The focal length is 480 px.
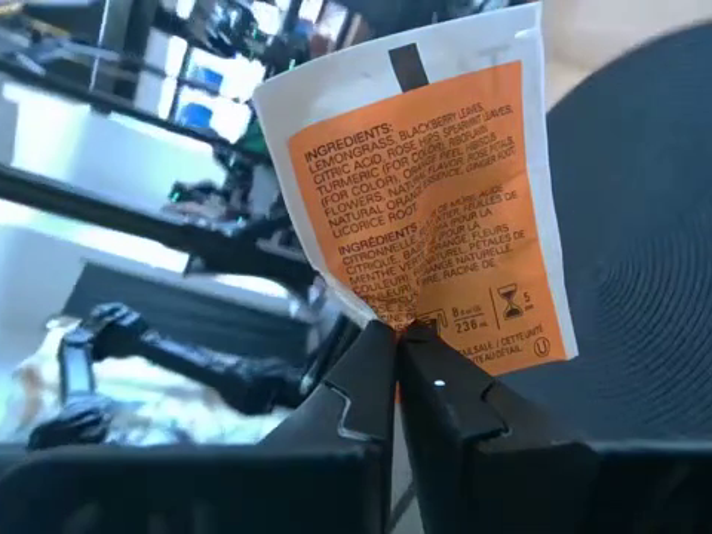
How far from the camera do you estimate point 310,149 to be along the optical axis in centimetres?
10.7

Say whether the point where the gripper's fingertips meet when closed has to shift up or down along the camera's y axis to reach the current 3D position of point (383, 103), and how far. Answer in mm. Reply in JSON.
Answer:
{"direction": "up", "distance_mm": 54}

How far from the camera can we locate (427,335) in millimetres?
96

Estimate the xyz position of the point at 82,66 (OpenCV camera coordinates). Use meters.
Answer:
(-1.655, -1.215, 2.886)

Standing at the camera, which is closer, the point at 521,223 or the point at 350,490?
the point at 350,490

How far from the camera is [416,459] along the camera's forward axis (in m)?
0.09

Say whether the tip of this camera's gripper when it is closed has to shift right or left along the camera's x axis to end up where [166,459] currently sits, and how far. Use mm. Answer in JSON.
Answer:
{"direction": "left", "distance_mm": 24}

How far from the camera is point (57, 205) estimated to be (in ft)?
1.98

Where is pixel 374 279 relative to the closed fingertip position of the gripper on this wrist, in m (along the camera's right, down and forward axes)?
(-0.007, -0.015, 0.002)

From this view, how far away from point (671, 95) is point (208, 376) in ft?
2.17

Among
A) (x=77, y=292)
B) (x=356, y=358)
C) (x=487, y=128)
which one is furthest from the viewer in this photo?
(x=77, y=292)

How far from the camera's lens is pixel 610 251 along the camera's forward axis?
0.35 meters

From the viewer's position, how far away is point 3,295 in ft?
12.16

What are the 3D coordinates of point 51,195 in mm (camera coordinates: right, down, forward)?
(-381, -90, 599)

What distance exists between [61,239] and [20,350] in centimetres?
96.6

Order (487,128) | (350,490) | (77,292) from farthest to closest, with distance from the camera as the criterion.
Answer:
(77,292) > (487,128) > (350,490)

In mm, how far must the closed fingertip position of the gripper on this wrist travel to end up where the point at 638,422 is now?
263

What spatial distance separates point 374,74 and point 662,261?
0.29 meters

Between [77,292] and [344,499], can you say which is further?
[77,292]

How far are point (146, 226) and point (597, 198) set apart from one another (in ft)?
1.77

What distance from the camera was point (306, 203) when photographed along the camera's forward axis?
110 millimetres

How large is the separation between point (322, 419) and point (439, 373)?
24mm

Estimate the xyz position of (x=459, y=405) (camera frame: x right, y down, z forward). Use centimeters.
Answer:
(1.5, 2.0, 6.8)

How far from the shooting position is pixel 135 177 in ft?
13.24

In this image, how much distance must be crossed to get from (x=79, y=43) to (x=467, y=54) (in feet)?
11.59

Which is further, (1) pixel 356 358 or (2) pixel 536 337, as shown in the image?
(2) pixel 536 337

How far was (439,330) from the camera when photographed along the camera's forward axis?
11.4 cm
